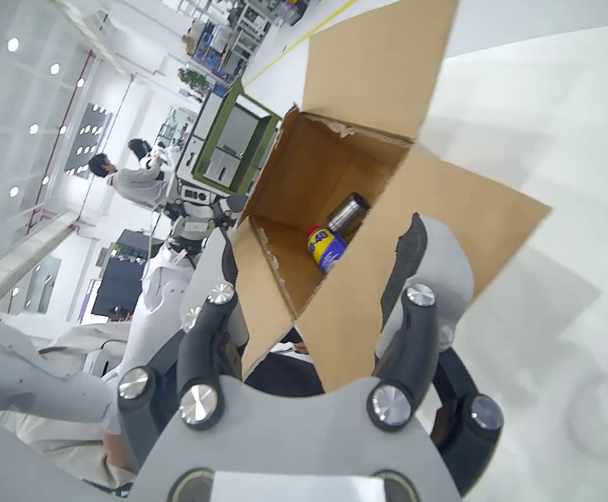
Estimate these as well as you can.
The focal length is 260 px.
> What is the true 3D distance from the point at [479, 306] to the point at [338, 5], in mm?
~3722 millimetres
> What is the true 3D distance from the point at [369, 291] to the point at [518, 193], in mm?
~133 millimetres
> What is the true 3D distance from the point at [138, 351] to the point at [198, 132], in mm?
~1793 millimetres
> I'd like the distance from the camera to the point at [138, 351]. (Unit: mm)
~498 millimetres
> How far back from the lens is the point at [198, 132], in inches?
~72.5 inches
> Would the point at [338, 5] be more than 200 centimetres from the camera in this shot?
Yes
